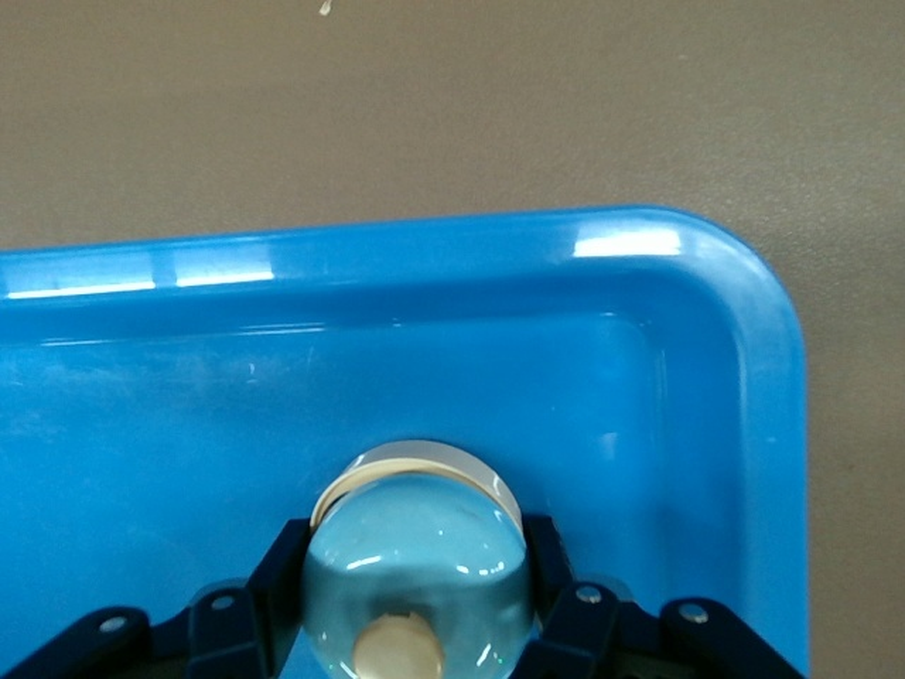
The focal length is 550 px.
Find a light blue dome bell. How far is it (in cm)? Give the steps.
Pixel: (417, 559)
Opposite edges: (306, 559), (528, 559)
Apparent size = 528 - 306 = 222 px
Physical size ≈ 5.3 cm
Distance = focal length * physical size / apparent size = 550 * 5.3 / 222 = 13.1 cm
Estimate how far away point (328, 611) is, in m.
0.124
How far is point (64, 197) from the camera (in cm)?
16.2
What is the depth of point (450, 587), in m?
0.122
